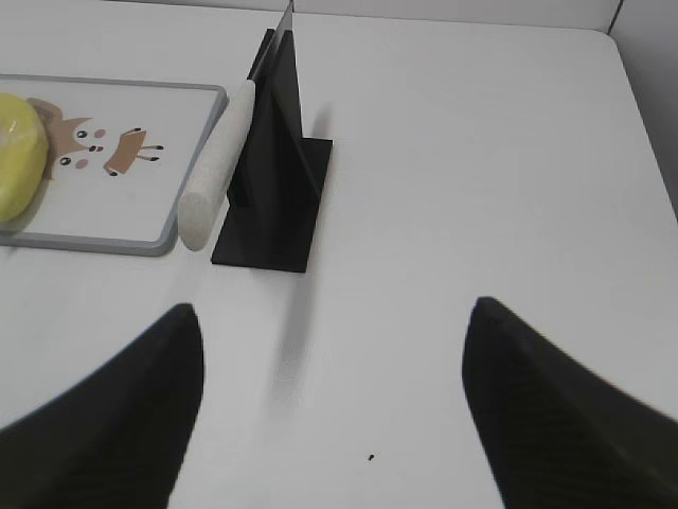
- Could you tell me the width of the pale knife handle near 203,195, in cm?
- 2.0 centimetres
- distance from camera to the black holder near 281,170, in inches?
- 16.2 inches
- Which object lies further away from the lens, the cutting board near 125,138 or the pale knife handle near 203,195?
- the cutting board
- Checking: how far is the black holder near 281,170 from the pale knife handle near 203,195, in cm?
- 15.1 centimetres
